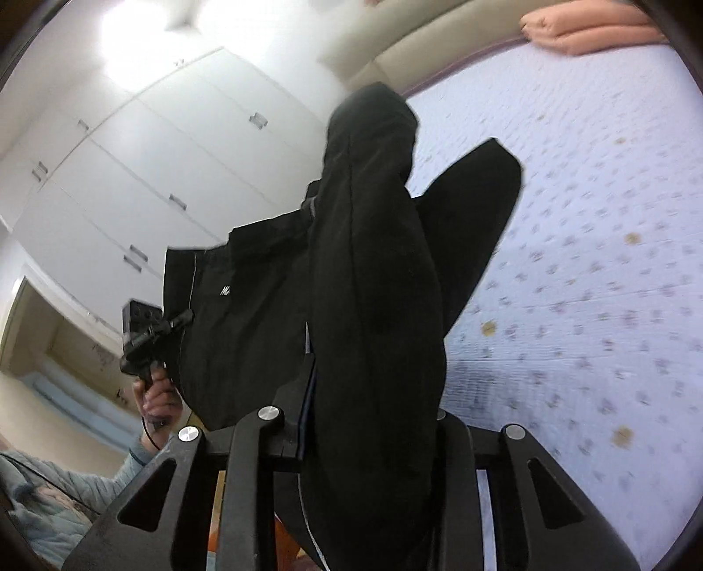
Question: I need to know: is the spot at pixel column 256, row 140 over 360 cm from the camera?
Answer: no

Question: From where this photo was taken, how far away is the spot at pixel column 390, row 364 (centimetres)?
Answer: 7.1 cm

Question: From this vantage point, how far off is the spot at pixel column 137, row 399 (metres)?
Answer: 0.281 m

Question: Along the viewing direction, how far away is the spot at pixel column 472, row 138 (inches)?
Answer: 17.5 in

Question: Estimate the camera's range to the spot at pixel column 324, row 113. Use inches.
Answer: 75.7 in

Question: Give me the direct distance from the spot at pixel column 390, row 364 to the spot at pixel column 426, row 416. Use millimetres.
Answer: 18 mm

